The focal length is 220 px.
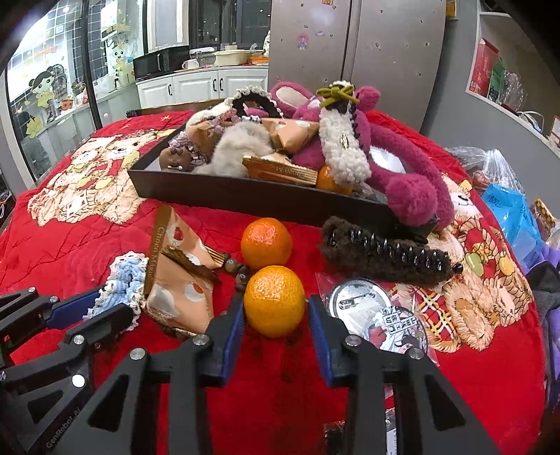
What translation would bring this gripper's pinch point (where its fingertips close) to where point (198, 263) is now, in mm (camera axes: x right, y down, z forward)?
(-51, -23, 3)

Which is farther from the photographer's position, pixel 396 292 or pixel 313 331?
pixel 396 292

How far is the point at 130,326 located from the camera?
11.2 cm

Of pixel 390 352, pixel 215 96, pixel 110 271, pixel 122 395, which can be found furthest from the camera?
pixel 215 96

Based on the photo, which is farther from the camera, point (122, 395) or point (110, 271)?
point (110, 271)

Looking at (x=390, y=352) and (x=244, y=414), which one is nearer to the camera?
(x=390, y=352)

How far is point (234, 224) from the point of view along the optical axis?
0.187m

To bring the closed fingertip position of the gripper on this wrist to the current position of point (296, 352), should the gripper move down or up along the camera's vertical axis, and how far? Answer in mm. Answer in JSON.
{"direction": "down", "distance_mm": 32}

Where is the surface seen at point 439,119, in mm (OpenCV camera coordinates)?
(872, -649, 752)

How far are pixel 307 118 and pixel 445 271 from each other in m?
0.190

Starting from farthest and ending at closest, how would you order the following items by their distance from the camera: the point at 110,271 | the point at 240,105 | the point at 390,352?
the point at 240,105, the point at 110,271, the point at 390,352

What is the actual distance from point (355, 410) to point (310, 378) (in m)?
0.071

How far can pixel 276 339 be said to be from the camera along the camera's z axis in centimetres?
12.5

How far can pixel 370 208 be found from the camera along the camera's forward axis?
0.517 feet

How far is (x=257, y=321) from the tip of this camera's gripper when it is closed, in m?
0.028

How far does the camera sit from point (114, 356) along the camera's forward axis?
4.05 inches

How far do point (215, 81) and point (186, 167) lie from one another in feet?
5.327

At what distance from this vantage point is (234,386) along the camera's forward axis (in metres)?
0.104

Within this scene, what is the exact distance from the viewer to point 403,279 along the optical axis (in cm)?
14.8

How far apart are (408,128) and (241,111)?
0.392 meters

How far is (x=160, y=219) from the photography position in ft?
0.395

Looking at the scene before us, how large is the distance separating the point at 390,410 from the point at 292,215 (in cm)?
16.8

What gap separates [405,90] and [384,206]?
114.3 centimetres

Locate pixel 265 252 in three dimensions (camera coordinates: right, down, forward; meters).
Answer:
(-0.007, 0.007, 0.141)

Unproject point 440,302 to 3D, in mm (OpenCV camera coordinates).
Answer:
(138, 51, 136)

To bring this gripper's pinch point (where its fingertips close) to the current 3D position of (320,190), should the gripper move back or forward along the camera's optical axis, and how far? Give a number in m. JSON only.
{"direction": "forward", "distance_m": 0.029}

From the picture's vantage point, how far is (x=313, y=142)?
181 millimetres
